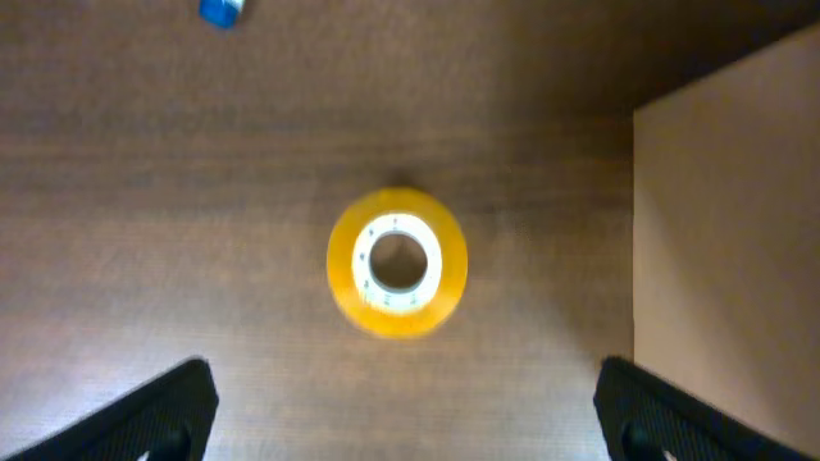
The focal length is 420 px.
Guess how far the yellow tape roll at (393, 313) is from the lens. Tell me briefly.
Maybe 15.9 centimeters.

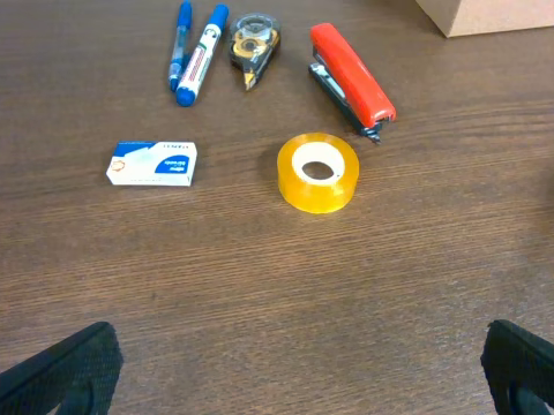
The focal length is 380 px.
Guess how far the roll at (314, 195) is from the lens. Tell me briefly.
Maybe 23.5 centimeters.

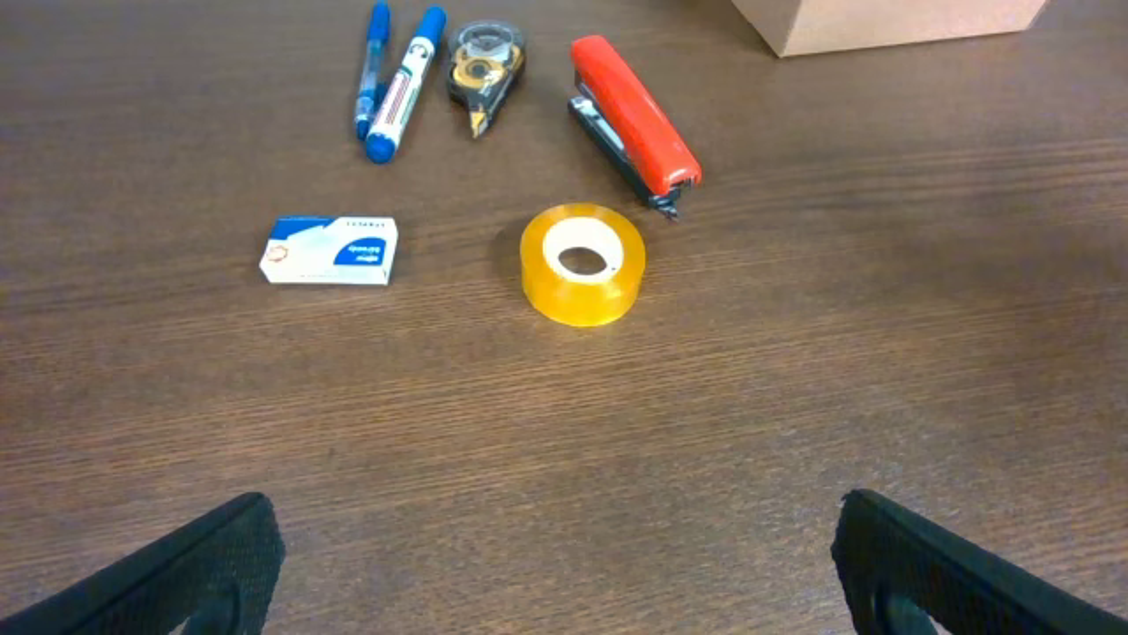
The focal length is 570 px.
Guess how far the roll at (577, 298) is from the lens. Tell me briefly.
Maybe 23.5 centimeters.

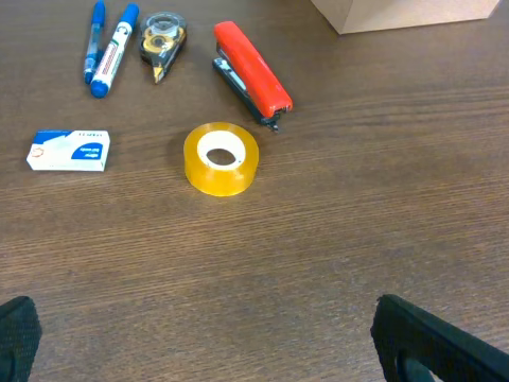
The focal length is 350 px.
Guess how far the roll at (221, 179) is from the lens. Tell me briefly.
Maybe 23.5 centimeters.

